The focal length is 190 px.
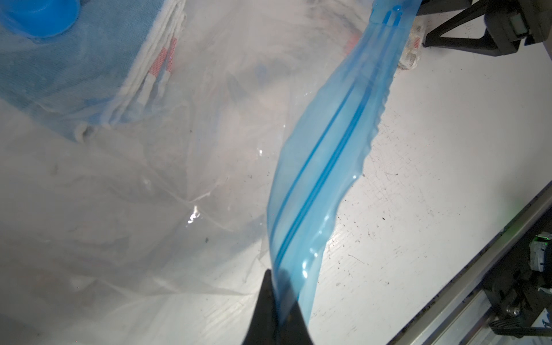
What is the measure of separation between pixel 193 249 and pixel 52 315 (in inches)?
4.13

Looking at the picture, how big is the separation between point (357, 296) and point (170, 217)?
7.80 inches

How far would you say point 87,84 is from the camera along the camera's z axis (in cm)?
16.7

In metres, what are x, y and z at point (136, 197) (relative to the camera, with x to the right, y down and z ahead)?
(-0.119, 0.024, 0.166)

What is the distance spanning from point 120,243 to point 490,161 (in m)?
0.440

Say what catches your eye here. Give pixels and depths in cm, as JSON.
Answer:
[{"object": "vacuum bag", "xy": [134, 185], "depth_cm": 16.7}]

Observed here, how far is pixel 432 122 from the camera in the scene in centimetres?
25.0

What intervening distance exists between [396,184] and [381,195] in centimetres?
2.5

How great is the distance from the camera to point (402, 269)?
0.216 m

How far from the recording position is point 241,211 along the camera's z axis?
0.184m

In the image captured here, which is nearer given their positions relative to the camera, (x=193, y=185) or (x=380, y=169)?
(x=193, y=185)

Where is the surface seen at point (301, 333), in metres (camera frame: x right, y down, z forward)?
(0.008, 0.048, 0.061)

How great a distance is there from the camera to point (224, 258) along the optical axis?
17.6cm

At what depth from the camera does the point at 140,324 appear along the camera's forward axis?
156mm

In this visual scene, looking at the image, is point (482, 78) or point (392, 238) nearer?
point (392, 238)

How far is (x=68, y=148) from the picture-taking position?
159 mm

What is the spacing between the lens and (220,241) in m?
0.177

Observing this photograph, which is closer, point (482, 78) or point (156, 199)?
point (156, 199)
